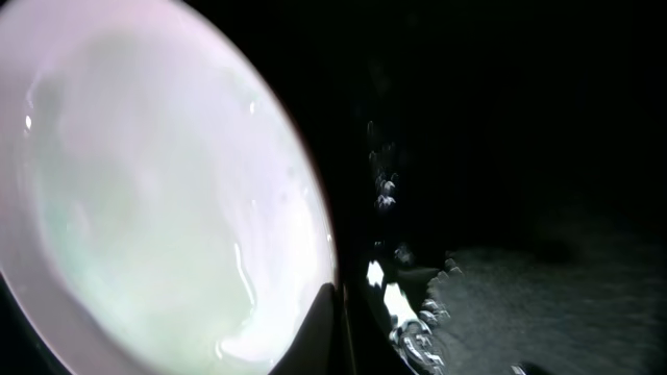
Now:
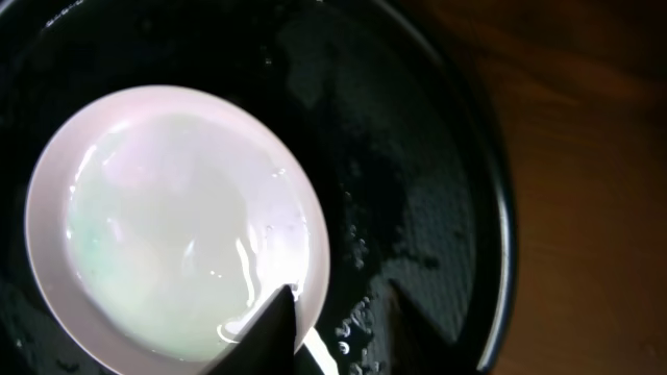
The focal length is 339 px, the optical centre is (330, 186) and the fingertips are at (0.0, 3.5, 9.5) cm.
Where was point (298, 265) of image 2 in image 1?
[302, 258]
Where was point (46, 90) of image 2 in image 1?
out of view
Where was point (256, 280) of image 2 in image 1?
[249, 281]
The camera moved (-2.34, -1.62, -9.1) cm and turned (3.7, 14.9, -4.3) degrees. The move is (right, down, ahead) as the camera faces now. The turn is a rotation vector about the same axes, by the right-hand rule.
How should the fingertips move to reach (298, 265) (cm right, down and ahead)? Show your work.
Match in image 1: (302, 258)
Lens distortion: small
With the camera's turn undone = (302, 258) rotated by (-3.7, -14.9, 4.3) degrees = (201, 280)
Shift in x = 201 - 298 = -97 px
Pixels from centre = 201 - 330 = -129 px
Depth = (focal length × move right - pixels from centre × move ahead) / shift = (339 × (-2.34) - (-129) × (-9.1)) / (-97) = (-793.26 - 1173.9) / (-97) = -1967.16 / (-97) = 20.3 cm
Right of the camera = (x - centre x) × depth / focal length = (298 - 330) × 20.3 / 339 = -1.9 cm
Down from the camera = (y - centre y) × depth / focal length = (265 - 186) × 20.3 / 339 = 4.7 cm
Offset = (right, down, depth) - fingertips = (-1.9, 4.7, 20.3) - (0.0, 3.5, 9.5) = (-1.9, 1.2, 10.8) cm
Would the fingertips close on that exact spot? no
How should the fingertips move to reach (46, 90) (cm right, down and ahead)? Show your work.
Match in image 1: out of view, so can't triangulate
Estimated depth ≈ 21.2 cm
Right of the camera ≈ -18.0 cm
Down from the camera ≈ -6.1 cm
Offset = (right, down, depth) - fingertips = (-18.0, -6.1, 21.2) - (0.0, 3.5, 9.5) = (-18.0, -9.6, 11.7) cm
Would the fingertips close on that exact spot? no
